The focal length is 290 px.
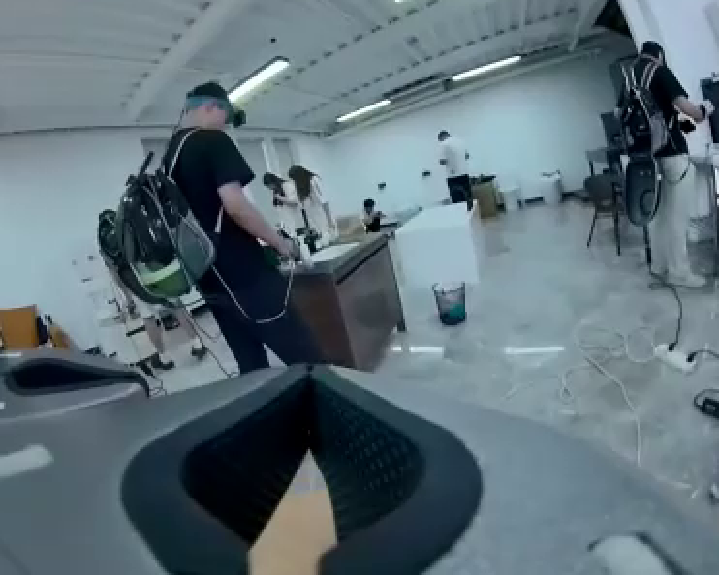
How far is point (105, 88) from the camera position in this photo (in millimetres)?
1867

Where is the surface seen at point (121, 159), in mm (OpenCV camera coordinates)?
(-2949, -1476, 2641)

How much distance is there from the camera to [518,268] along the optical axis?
271.0cm

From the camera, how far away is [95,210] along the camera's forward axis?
8.042 feet

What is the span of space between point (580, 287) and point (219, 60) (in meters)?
3.976

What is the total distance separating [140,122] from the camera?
2.735 meters

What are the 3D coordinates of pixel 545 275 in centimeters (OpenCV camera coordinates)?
(160.8, -4.3, 239.7)

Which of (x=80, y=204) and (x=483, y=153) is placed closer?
(x=80, y=204)

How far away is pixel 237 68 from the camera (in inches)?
100.20

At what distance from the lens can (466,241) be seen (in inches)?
102.18

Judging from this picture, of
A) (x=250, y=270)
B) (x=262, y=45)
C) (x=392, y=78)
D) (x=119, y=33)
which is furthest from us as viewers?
(x=392, y=78)

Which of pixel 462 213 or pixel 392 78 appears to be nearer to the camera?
pixel 462 213

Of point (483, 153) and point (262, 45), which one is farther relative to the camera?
point (483, 153)

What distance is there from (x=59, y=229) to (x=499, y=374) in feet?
13.363

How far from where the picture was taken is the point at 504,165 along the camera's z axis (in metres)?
4.644

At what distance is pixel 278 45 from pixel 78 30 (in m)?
1.982

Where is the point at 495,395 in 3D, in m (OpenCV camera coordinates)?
(0.658, 0.538, 1.400)

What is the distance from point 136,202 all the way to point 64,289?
274.4 centimetres

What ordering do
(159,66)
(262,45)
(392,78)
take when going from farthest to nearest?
(392,78) → (262,45) → (159,66)

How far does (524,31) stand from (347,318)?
180.27 inches

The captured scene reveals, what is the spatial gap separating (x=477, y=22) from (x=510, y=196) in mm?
2961

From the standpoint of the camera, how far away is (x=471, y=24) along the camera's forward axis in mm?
2726

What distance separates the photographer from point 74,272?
90.12 inches
